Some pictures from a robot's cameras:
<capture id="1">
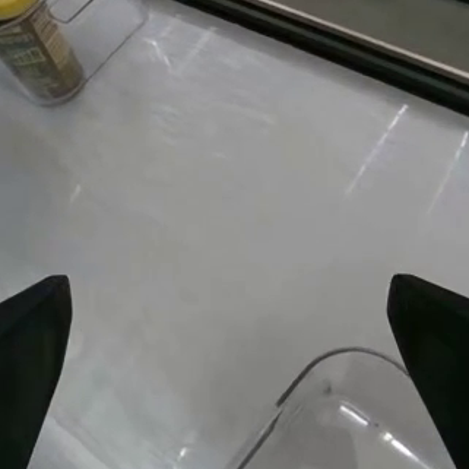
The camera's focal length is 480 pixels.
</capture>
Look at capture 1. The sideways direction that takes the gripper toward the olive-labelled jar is left.
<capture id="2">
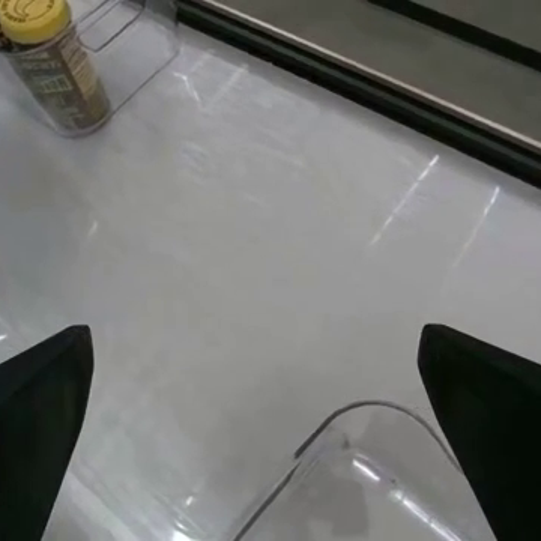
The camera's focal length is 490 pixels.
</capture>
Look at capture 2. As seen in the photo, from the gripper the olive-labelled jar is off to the left.
